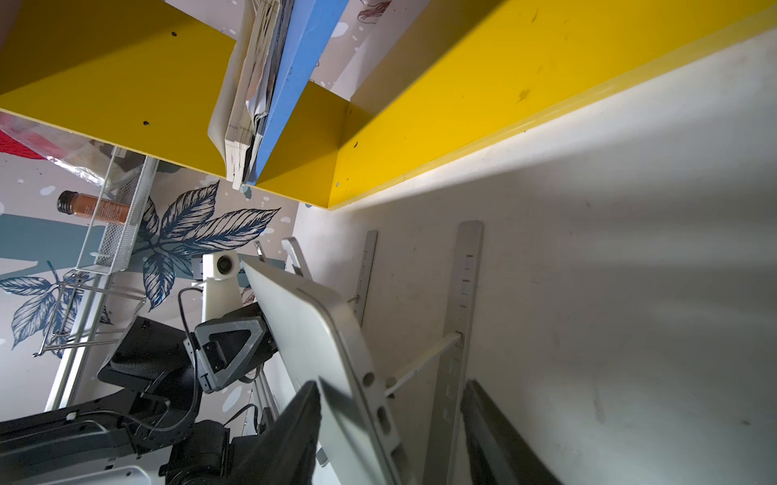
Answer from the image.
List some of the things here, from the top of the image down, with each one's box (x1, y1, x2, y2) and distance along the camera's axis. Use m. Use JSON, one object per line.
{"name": "yellow shelf", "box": [270, 0, 777, 208], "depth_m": 0.233}
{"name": "yellow shelf", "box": [0, 0, 234, 177], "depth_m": 0.361}
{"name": "white paper book", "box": [225, 0, 279, 189], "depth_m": 0.279}
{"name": "white paper book", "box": [208, 1, 255, 181], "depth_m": 0.275}
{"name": "metal wire rack", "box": [76, 149, 159, 275], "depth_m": 0.583}
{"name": "spice jar", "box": [57, 191, 130, 224], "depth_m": 0.531}

